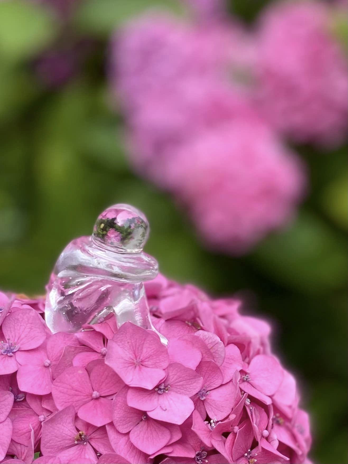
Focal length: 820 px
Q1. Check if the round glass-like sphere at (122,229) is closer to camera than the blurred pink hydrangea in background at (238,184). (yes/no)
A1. yes

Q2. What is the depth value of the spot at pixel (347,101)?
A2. 75.3 centimeters

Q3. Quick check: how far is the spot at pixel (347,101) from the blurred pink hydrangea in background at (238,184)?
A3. 13.8 centimeters

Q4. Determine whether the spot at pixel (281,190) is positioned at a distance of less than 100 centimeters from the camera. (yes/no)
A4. yes

